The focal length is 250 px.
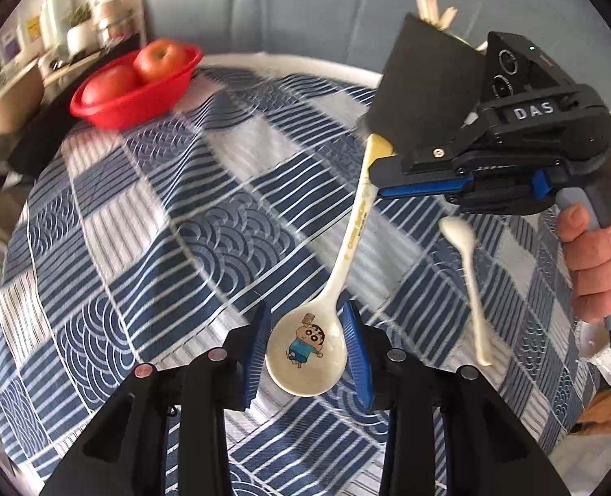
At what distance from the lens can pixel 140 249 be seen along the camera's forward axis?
0.162m

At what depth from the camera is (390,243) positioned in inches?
8.00

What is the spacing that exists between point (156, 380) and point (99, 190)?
0.212 m

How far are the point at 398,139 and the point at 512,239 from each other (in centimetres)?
20.1

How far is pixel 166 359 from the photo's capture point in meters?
0.132

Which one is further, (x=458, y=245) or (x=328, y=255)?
(x=458, y=245)

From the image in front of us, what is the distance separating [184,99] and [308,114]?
16.2 cm

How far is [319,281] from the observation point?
6.99 inches

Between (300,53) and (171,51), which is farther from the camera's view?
(300,53)

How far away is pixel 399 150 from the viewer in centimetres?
24.4

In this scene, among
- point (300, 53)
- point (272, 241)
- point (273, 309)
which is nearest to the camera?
point (273, 309)

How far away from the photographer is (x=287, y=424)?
128 millimetres

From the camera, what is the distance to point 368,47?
323 millimetres

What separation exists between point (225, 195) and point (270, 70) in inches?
10.38

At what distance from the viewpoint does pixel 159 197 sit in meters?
0.184

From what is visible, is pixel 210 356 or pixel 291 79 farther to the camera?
pixel 291 79

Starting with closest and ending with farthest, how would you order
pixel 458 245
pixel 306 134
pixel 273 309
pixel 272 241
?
pixel 273 309 < pixel 272 241 < pixel 458 245 < pixel 306 134

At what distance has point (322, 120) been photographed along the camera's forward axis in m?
0.268

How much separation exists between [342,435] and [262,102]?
1.113 ft

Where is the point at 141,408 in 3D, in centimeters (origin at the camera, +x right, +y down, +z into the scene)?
(-4.7, 4.7, 4.9)

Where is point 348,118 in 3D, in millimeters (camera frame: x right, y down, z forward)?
(53, -162, 280)

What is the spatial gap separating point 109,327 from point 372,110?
0.322 m

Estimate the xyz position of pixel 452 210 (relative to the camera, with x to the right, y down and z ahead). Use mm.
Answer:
(163, -41, 240)
